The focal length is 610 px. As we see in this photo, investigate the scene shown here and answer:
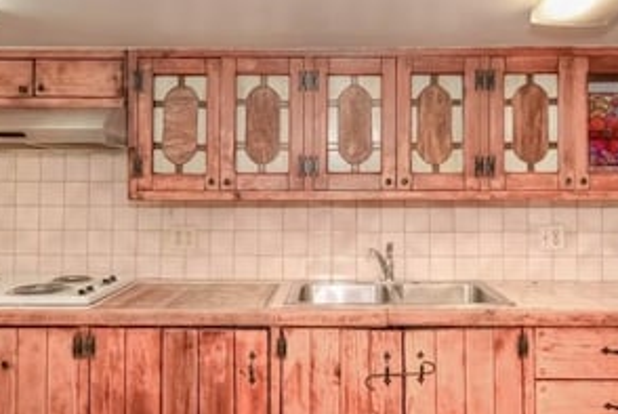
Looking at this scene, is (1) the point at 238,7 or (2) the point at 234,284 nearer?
(1) the point at 238,7

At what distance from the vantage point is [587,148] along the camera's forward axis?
8.77ft

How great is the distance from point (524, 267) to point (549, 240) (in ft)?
0.62

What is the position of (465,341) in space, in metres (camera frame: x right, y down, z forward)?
(0.62, 0.52, 2.41)

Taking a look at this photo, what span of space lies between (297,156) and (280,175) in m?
0.12

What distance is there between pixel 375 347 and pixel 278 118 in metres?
1.10

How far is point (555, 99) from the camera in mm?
2675

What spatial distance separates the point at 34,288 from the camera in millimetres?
2786

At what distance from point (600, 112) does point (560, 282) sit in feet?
2.84

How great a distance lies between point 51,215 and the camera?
3.24m

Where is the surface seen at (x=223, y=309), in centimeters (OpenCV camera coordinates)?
(-33, 40, 251)

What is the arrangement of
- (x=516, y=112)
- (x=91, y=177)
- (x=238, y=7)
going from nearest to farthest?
(x=238, y=7) < (x=516, y=112) < (x=91, y=177)

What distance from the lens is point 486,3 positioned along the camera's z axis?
7.06 ft

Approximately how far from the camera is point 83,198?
322 centimetres

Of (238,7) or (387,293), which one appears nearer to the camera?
(238,7)

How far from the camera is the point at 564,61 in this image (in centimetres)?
264

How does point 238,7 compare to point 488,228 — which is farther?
point 488,228

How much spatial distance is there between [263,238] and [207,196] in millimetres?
440

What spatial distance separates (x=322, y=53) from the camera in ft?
8.93

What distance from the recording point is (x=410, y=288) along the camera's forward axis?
119 inches

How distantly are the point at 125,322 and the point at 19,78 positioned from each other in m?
1.27

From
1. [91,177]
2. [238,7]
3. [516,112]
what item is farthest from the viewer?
[91,177]

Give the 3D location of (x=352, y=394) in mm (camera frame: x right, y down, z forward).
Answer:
(179, 718, 2453)
